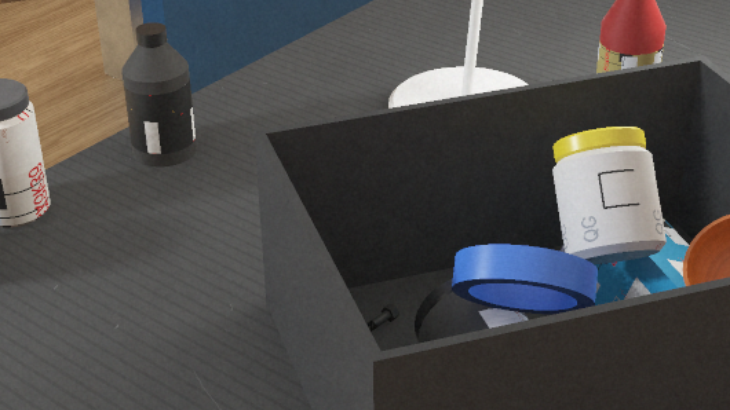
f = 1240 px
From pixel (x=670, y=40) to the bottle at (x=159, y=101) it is 64.1 cm.
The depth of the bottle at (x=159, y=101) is 122.9 cm.
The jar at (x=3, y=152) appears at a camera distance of 112.8 cm.
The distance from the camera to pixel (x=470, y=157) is 105.2 cm.
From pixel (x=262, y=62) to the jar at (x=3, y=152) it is 42.0 cm.
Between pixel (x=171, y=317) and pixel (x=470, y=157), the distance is 28.9 cm.
